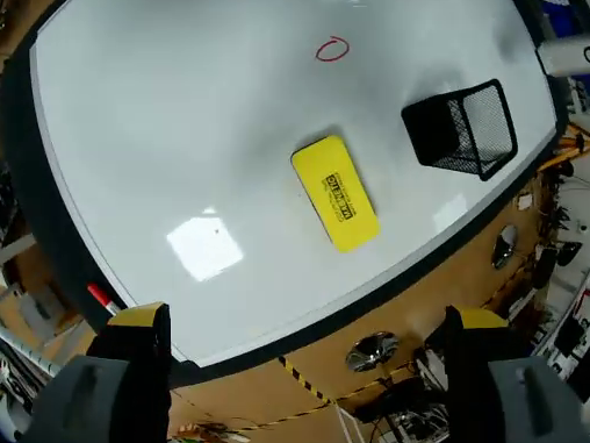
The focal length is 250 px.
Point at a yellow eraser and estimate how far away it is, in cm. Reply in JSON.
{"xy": [323, 165], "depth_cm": 21.8}
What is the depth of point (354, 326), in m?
1.278
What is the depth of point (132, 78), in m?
0.185
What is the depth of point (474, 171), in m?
0.180
